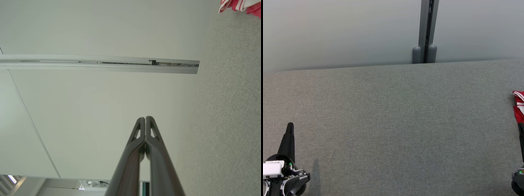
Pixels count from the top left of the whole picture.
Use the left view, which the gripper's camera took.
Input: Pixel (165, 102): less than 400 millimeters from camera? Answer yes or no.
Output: no
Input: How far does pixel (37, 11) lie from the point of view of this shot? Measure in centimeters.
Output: 65
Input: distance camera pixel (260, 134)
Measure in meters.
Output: 0.14
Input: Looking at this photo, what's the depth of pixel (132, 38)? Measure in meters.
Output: 0.65
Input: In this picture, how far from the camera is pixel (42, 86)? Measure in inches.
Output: 31
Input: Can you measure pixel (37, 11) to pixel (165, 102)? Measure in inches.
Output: 29
